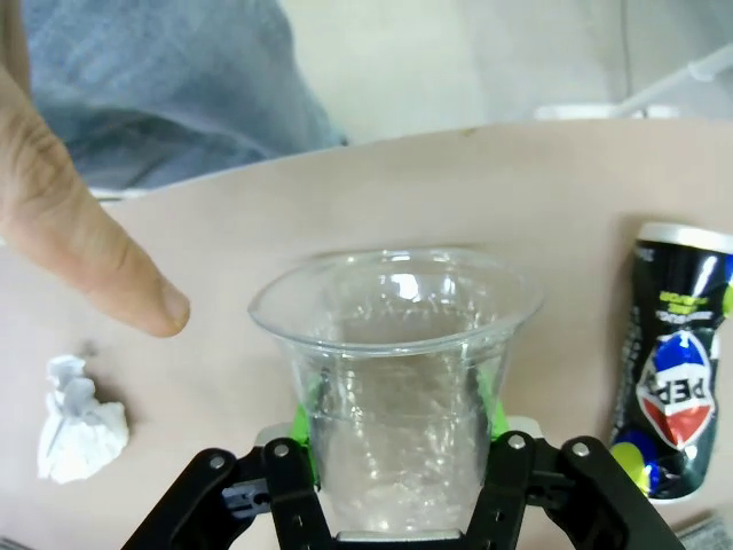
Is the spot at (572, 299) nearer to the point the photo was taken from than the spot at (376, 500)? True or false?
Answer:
False.
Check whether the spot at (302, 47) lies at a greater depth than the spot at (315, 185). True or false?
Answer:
True.
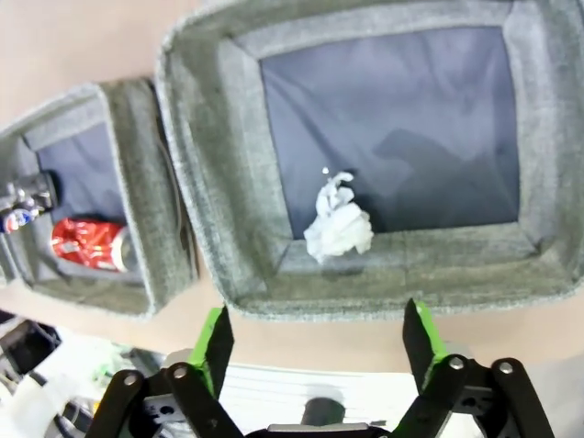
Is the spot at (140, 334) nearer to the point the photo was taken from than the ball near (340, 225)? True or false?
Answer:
False.
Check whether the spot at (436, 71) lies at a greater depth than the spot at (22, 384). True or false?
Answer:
False.
